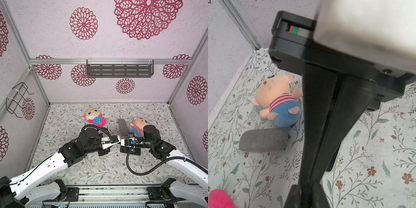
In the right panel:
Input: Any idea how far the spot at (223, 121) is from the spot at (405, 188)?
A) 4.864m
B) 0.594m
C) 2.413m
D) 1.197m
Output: B
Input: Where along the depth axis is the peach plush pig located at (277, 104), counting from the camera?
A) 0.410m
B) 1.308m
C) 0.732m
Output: A
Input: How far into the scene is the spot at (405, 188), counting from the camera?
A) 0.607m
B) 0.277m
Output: B
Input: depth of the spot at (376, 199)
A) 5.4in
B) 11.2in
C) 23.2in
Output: B
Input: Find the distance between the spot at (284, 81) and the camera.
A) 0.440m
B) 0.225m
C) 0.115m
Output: A
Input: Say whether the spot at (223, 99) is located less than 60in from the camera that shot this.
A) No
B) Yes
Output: B
